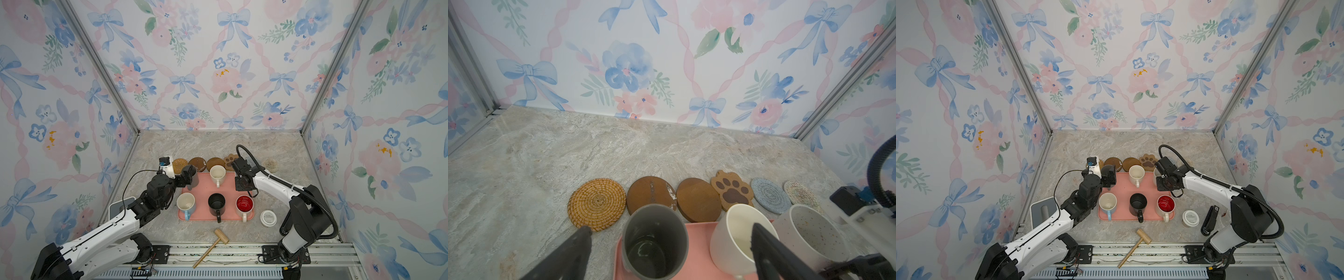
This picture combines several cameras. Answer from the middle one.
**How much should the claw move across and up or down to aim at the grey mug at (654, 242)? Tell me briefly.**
That's 2.3 cm left and 18.6 cm down.

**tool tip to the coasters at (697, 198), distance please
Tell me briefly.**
My estimate: 29.2 cm.

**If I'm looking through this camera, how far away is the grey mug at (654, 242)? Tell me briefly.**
Somewhere near 28.2 cm.

